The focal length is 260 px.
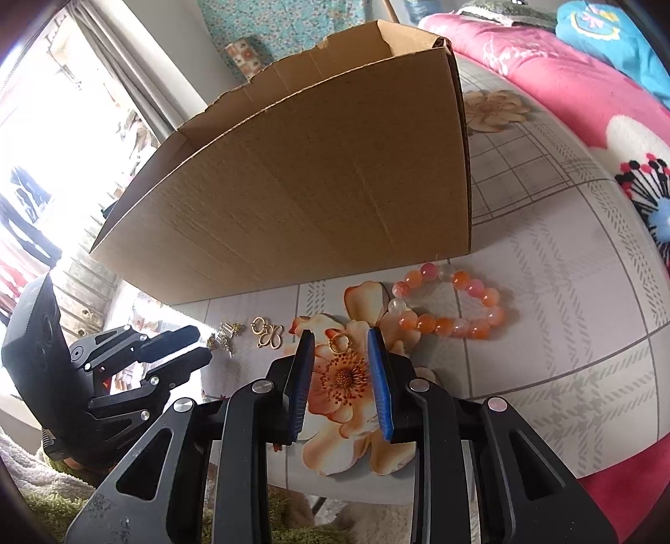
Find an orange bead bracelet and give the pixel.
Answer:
(452,309)

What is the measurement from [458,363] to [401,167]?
93 millimetres

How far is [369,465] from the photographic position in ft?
0.337

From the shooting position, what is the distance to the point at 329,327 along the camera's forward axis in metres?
0.153

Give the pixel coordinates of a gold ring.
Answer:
(338, 342)

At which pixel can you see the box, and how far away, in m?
(314, 188), 0.098 m

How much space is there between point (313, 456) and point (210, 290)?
0.493 ft

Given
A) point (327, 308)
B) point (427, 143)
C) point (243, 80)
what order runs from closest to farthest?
point (427, 143) < point (327, 308) < point (243, 80)

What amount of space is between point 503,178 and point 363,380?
157 millimetres

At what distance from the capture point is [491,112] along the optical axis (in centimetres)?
17.1

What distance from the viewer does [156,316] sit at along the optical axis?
9.79 inches

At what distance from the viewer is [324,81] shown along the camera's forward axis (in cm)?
5.9

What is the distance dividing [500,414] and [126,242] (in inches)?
8.65

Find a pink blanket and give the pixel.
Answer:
[586,104]

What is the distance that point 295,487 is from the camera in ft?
0.353

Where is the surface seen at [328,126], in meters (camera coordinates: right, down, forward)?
(-0.004, -0.048, 0.073)

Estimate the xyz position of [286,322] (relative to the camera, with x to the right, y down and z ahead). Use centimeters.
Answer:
(-3.8, 3.2, 16.7)

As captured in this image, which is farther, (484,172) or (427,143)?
(484,172)

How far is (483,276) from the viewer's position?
12.5 centimetres

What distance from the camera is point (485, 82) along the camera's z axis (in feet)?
0.646

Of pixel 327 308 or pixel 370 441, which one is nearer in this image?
pixel 370 441
